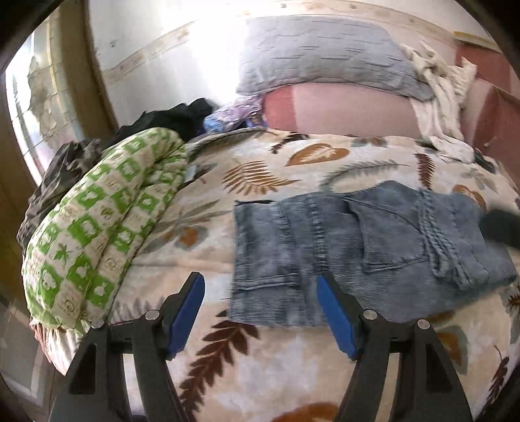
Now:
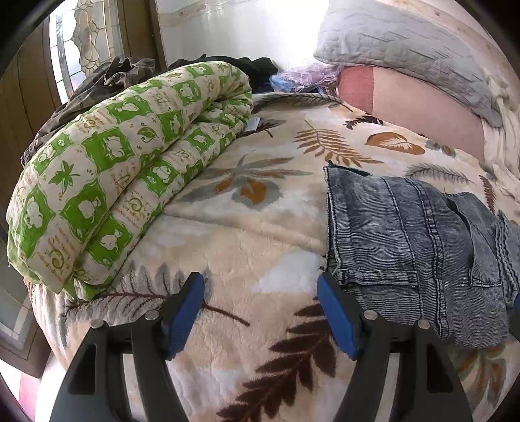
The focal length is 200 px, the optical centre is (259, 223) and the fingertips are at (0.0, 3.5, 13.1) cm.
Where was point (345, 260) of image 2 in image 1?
[238, 275]
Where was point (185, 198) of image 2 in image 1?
[145, 251]
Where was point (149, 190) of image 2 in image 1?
[118, 251]
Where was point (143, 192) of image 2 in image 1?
[115, 253]
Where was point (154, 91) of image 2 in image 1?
[105, 176]
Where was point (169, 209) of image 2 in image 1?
[135, 261]
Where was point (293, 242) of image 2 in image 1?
[212, 269]
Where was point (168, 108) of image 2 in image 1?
[117, 187]
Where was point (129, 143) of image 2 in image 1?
[97, 223]
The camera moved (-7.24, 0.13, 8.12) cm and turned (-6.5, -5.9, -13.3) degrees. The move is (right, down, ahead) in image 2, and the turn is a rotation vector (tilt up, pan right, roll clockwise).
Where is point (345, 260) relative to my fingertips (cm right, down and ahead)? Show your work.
Same point in image 1: (238, 275)
Lens distortion: too large to triangulate
Depth ~ 13.3 cm
Right of the camera ~ 6.2 cm
Down from the camera ~ 2.7 cm
Offset = (right, down, depth) - fingertips = (6.2, 2.7, 13.3) - (0.0, 3.5, 13.1) = (6.2, -0.8, 0.2) cm
If I closed now, would that point be between the fingertips? no
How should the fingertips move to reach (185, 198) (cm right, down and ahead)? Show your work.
Same point in image 1: (145, 251)
Lens distortion: too large to triangulate
Depth ~ 23.5 cm
Right of the camera ~ -9.1 cm
Down from the camera ~ -3.1 cm
Offset = (right, down, depth) - fingertips = (-9.1, -3.1, 23.5) - (0.0, 3.5, 13.1) = (-9.1, -6.6, 10.4) cm
If I closed now, would that point be between the fingertips? no
